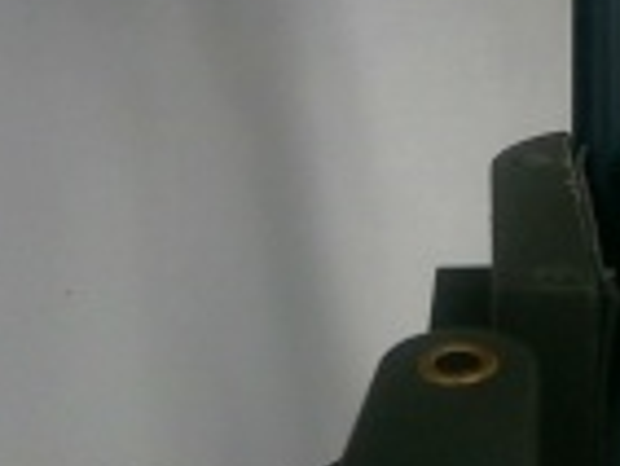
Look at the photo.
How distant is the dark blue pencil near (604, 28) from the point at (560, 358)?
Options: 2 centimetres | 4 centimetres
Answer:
4 centimetres
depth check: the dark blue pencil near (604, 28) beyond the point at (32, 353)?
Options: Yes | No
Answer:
No
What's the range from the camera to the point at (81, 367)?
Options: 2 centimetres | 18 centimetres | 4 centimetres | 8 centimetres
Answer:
18 centimetres
